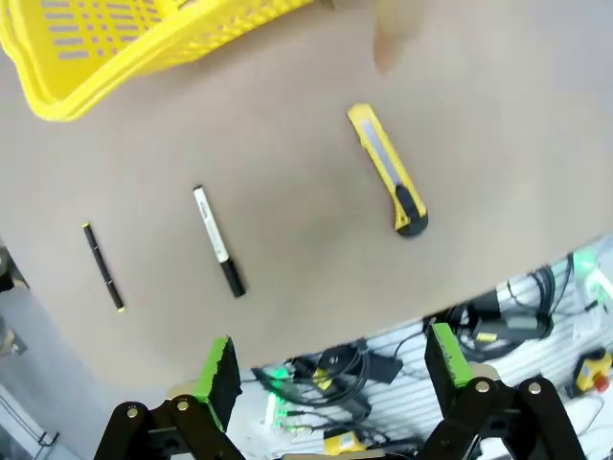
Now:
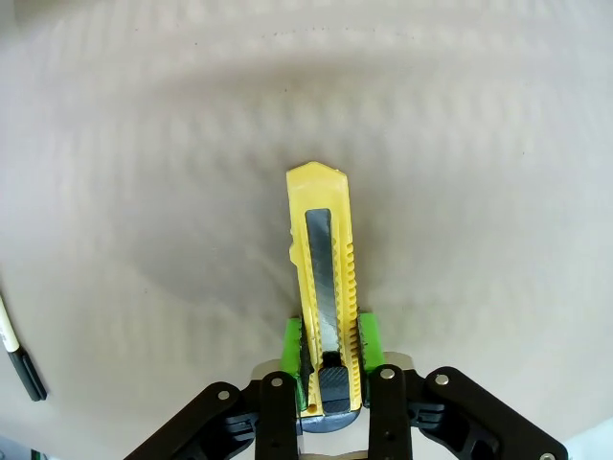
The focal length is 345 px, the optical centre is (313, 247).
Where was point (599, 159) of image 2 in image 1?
[501, 57]
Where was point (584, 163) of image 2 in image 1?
[493, 61]
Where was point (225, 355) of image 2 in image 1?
[359, 202]
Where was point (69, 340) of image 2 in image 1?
[269, 231]
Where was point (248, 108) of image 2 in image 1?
[343, 86]
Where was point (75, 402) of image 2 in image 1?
[269, 282]
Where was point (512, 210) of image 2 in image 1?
[464, 94]
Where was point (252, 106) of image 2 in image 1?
[344, 85]
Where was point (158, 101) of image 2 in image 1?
[304, 92]
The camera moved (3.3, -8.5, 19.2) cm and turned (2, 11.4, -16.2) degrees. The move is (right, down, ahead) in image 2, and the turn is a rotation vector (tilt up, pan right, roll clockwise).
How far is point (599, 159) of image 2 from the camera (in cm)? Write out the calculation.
Match in image 1: (501, 57)
Lens distortion: too large to triangulate
Estimated depth ≈ 12.9 cm
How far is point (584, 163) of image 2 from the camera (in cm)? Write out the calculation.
Match in image 1: (493, 61)
Lens distortion: too large to triangulate
Estimated depth ≈ 13.0 cm
